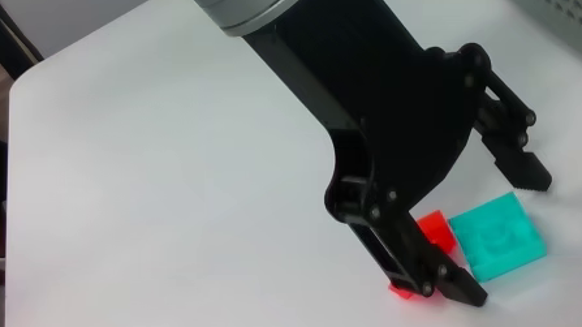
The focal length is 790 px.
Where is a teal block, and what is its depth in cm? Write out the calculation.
Location: (501, 235)
Edges: (463, 252), (532, 221)
Apparent size = √((532 − 463)² + (252 − 221)²) = 76 px
True size ≈ 3.2 cm
Depth = focal length × true size ÷ apparent size = 790 × 3.2 ÷ 76 = 33.3 cm
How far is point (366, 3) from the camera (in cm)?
25.4
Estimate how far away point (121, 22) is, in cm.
72.5
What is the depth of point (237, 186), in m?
0.458
